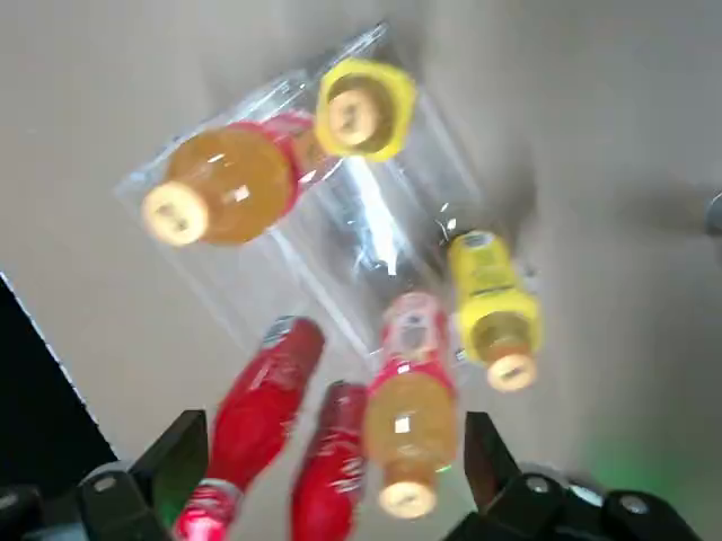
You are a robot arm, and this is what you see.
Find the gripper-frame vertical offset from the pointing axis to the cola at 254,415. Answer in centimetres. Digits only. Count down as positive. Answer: 5.1
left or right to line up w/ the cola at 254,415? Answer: left
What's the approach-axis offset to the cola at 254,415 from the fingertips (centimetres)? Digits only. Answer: 11.1
